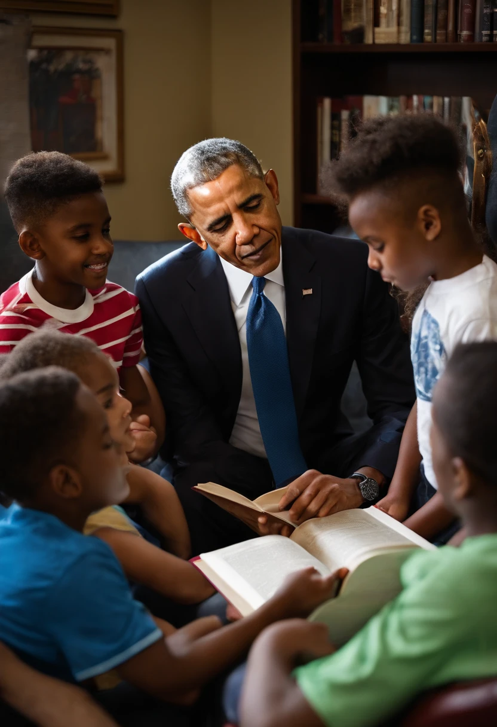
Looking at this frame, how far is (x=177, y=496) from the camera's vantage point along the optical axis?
71.1 inches

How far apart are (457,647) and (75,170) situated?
132cm

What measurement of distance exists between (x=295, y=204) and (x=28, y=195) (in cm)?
148

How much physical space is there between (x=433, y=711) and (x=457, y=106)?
7.89 ft

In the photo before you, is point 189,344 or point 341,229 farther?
point 341,229

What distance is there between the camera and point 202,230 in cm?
188

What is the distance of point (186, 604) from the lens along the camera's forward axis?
143cm

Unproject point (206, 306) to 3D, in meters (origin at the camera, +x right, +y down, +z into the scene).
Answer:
(-0.11, -0.15, 2.02)

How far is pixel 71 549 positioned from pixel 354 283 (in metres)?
1.12

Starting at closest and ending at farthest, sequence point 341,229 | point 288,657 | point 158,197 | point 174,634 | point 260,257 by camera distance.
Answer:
point 288,657 → point 174,634 → point 260,257 → point 341,229 → point 158,197

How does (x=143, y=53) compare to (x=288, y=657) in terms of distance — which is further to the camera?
(x=143, y=53)

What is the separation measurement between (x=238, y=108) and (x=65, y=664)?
8.65 feet

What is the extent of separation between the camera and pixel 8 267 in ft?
8.10

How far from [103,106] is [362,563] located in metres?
2.28

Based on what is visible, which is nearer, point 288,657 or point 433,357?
point 288,657

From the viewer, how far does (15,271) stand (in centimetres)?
247

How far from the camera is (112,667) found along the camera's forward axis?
43.1 inches

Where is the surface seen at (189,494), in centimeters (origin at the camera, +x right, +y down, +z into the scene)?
(-14, 30, 184)

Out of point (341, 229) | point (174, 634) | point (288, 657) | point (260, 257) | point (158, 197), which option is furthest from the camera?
point (158, 197)

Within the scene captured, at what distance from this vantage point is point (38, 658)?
118 cm

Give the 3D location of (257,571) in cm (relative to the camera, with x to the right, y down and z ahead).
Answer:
(2, 34, 129)

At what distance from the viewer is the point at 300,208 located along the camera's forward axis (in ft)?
10.2

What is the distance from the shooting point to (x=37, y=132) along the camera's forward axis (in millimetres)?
2799
